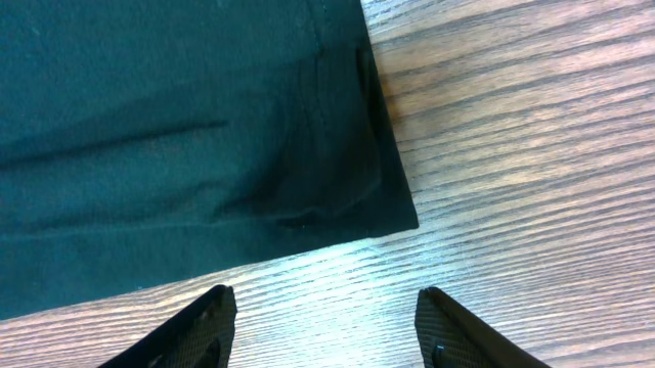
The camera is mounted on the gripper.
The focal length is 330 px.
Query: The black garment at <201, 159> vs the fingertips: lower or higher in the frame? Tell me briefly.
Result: The black garment at <201, 159> is higher in the frame.
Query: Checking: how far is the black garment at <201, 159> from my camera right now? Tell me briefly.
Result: The camera is 141 mm from the black garment at <201, 159>.
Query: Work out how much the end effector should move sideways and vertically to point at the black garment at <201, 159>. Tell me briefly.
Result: Go 53 mm left and 21 mm up.
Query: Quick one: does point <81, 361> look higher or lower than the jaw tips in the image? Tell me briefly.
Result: Point <81, 361> is lower in the image.
